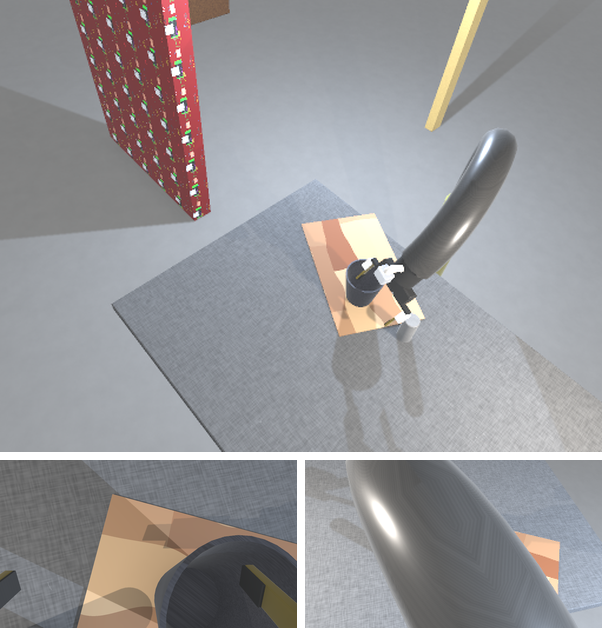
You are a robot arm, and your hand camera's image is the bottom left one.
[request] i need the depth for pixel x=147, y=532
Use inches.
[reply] The distance from the camera to pixel x=147, y=532 is 7.1 inches.
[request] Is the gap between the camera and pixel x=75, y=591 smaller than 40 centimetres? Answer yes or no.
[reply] yes
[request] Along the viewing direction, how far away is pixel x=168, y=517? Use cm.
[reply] Pixel x=168, y=517 has a depth from the camera of 18.4 centimetres.
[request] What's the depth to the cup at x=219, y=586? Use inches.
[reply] The cup at x=219, y=586 sits 6.9 inches from the camera.
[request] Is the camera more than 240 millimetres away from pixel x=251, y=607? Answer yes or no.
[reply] no
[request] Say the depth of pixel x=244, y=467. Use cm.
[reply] In camera coordinates, pixel x=244, y=467 has a depth of 20.7 centimetres.
